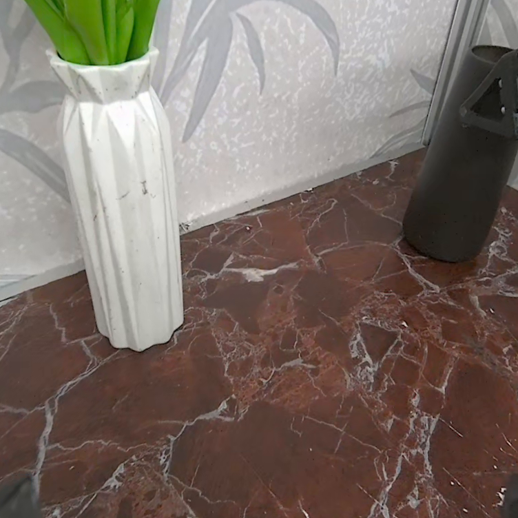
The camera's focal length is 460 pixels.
Measuring sideways from the white ribbed vase, which edge of the frame, right or left, could a ruler reach only in the longest distance?
right
Where should a highlight box go to cover the white ribbed vase, left or right?
left
